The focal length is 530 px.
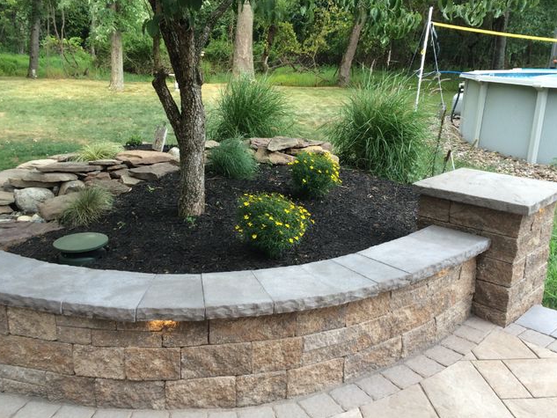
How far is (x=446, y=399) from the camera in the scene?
2.25 m

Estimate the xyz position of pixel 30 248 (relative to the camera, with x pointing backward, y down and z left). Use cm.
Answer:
(-313, 23, 145)

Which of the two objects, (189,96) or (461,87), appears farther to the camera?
(461,87)

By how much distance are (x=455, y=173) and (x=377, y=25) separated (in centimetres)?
101

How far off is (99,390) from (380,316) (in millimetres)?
1214

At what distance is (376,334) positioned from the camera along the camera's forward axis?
238 cm

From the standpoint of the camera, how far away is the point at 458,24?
19.3 metres

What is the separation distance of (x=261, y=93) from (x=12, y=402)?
3.82m

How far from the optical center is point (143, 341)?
2067 mm

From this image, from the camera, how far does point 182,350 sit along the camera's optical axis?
2082 mm

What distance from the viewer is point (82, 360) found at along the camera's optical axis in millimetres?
2096

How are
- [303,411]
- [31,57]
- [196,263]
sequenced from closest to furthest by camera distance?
[303,411]
[196,263]
[31,57]

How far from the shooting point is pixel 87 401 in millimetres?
2141

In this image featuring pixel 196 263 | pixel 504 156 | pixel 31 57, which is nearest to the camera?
pixel 196 263

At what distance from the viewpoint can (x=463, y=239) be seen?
275 centimetres

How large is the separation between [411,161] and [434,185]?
1966mm

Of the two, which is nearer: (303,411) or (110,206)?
(303,411)

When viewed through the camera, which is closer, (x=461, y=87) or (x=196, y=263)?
(x=196, y=263)

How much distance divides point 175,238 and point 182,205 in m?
0.33

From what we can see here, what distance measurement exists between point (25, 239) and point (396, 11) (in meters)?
2.55

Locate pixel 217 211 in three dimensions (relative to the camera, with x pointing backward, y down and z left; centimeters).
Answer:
(-349, 2, 40)

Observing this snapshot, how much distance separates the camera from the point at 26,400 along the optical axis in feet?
7.09

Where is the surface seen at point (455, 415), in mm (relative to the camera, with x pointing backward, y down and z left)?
(-2151, 841, -720)
